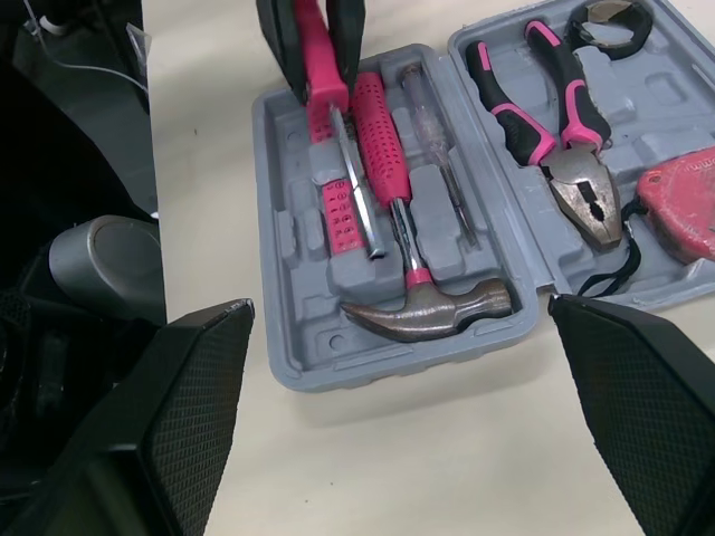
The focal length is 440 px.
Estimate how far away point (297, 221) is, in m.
0.235
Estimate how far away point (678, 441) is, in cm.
6.2
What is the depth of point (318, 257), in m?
0.224
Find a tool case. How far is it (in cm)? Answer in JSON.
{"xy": [654, 95], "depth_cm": 23.1}
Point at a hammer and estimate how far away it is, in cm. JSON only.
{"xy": [430, 315], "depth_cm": 19.0}
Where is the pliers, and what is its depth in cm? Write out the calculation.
Pixel: (584, 190)
Opposite edges: (515, 159), (601, 116)
Apparent size = √((601 − 515)² + (159 − 116)²) = 96 px
Real size ≈ 4.7 cm
Distance from the camera = focal length × real size / apparent size = 440 × 4.7 / 96 = 21.5 cm
